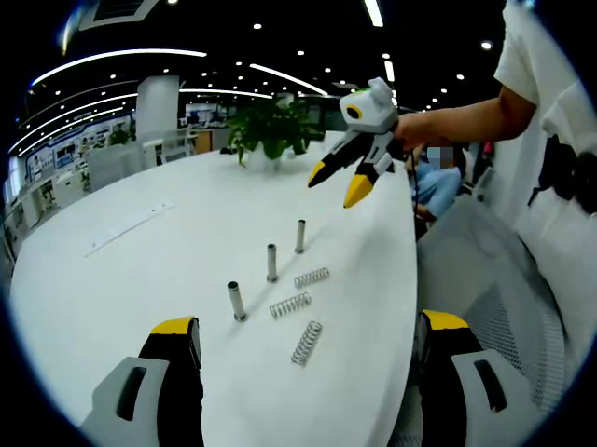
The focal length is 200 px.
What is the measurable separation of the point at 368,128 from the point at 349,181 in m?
0.50

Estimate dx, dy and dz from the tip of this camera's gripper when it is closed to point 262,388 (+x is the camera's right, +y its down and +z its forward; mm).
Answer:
(-46, 101, 26)

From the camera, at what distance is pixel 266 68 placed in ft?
13.32

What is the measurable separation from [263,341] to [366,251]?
24.5 cm

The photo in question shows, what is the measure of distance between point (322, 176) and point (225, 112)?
21.796 ft

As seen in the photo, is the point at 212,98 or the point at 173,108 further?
the point at 212,98

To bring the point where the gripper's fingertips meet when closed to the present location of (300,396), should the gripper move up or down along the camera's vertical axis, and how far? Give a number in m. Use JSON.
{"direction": "down", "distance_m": 0.106}

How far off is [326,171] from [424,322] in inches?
11.01

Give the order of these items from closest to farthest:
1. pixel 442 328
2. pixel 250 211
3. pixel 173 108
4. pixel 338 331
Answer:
pixel 442 328, pixel 338 331, pixel 250 211, pixel 173 108

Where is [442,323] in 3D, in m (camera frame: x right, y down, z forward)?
(0.071, 0.051, 0.076)

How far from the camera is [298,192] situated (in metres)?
0.59

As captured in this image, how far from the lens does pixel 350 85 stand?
4591 millimetres

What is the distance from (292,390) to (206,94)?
22.547 feet

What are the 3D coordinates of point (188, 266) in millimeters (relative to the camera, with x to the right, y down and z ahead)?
(-189, 65, 274)

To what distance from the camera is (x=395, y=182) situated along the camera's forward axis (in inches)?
33.30

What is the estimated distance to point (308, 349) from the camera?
7.40 inches

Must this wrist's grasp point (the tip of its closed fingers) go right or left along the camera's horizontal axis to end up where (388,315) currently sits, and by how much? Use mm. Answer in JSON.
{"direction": "right", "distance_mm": 109}

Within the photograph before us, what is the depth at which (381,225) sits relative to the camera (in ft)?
1.50

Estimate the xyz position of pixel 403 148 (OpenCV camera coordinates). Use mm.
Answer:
(168, -135, 292)

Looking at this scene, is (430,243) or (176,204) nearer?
(430,243)

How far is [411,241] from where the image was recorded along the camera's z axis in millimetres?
406

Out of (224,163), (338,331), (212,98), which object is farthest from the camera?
(212,98)

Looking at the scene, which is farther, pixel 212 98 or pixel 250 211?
pixel 212 98

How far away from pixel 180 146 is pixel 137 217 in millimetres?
2860

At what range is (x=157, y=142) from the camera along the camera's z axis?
2050 millimetres

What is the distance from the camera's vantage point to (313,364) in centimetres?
17.2

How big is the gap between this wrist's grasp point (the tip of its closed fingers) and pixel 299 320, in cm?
12.1
